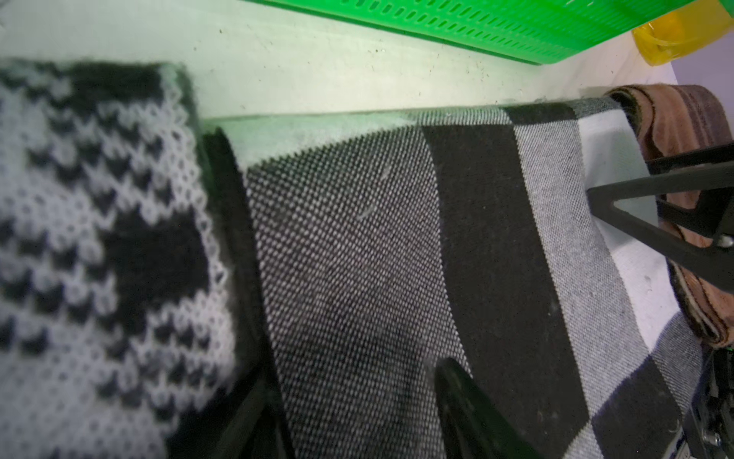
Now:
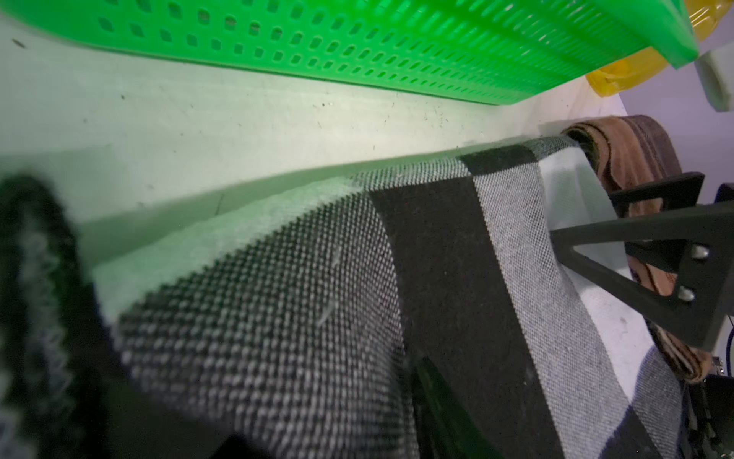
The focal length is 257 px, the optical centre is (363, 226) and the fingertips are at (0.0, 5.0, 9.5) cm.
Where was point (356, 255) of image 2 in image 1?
[403, 175]
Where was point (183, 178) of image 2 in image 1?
[267, 103]
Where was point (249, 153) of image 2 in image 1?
[316, 88]
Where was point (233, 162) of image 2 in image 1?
[304, 94]
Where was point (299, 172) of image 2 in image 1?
[355, 108]
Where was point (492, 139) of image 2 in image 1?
[530, 98]
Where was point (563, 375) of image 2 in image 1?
[585, 315]
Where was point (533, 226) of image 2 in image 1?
[565, 181]
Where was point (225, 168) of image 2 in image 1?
[297, 98]
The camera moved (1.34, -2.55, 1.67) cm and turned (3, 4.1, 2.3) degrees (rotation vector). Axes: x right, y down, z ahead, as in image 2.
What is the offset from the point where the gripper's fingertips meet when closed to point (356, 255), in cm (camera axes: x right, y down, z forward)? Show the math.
In image 1: (403, 175)
Lens distortion: small
With the camera's turn undone = (403, 175) rotated by (-3, -4.1, -2.3) degrees = (382, 188)
Parallax in y = 188 − 255 = -67 px
Pixels from centre = 188 − 226 = -38 px
Depth = (focal length × move down − pixels from centre × move ahead) ÷ parallax = (257 × (-2.55) − (-38) × 1.67) ÷ (-67) = (-655.35 − (-63.46)) ÷ (-67) = -591.89 ÷ (-67) = 8.8 cm
Right of the camera = (x − centre x) × depth ÷ focal length = (356 − 363) × 8.8 ÷ 257 = -0.2 cm
Down from the camera = (y − centre y) × depth ÷ focal length = (255 − 226) × 8.8 ÷ 257 = 1.0 cm
Offset = (right, down, depth) − fingertips = (-0.2, 1.0, 8.8) − (0.0, 5.0, 9.5) = (-0.2, -4.0, -0.7) cm
Between the fingers? no
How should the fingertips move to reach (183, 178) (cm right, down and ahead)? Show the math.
In image 1: (267, 103)
Lens distortion: small
With the camera's turn undone = (267, 103) rotated by (-3, -4.1, -2.3) degrees = (243, 120)
Parallax in x = 243 − 183 = 60 px
Pixels from centre = 243 − 363 = -120 px
Depth = (focal length × move right − pixels from centre × move ahead) ÷ parallax = (257 × 1.34 − (-120) × 1.67) ÷ 60 = (344.38 − (-200.4)) ÷ 60 = 544.78 ÷ 60 = 9.1 cm
Right of the camera = (x − centre x) × depth ÷ focal length = (183 − 363) × 9.1 ÷ 257 = -6.4 cm
Down from the camera = (y − centre y) × depth ÷ focal length = (178 − 226) × 9.1 ÷ 257 = -1.7 cm
Offset = (right, down, depth) − fingertips = (-6.4, -1.7, 9.1) − (0.0, 5.0, 9.5) = (-6.4, -6.7, -0.4) cm
Between the fingers? no
